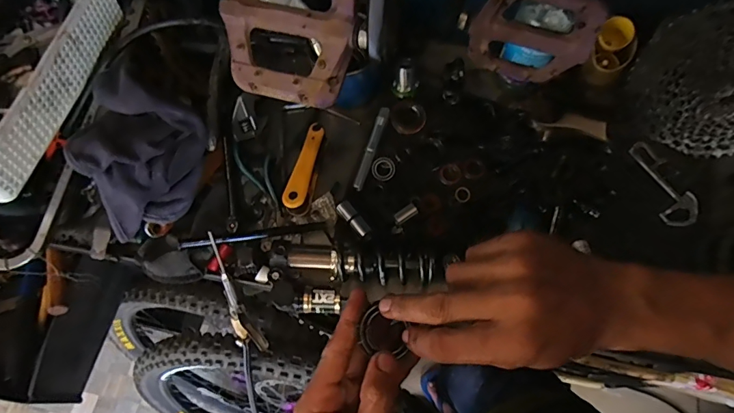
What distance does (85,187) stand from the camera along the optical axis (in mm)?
579

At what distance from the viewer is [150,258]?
0.556m

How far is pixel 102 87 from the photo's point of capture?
19.71 inches

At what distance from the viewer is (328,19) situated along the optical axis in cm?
28.4

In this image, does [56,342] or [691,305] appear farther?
[56,342]

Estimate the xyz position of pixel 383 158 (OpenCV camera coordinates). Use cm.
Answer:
(2.3, -6.8, 60.9)

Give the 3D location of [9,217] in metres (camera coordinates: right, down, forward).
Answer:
(-0.432, 0.014, 0.526)

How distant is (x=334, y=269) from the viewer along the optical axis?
1.704ft

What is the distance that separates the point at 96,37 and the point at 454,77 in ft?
1.591

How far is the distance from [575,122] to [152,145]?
0.532 m

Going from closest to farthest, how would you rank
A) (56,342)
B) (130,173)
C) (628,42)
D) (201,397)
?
(130,173), (628,42), (56,342), (201,397)

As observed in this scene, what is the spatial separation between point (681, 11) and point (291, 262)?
1.833 feet

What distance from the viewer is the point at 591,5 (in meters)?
0.315

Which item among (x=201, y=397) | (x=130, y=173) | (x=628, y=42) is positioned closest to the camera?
(x=130, y=173)

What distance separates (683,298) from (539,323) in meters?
0.113

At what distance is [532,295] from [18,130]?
533mm

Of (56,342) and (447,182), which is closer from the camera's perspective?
(447,182)

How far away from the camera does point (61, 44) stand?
50.4 centimetres

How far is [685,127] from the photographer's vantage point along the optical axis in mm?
580

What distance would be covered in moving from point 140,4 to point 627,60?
2.137 ft

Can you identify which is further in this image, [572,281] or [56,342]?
[56,342]

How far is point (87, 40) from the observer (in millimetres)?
550

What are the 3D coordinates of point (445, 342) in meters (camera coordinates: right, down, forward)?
(0.049, 0.085, 0.273)
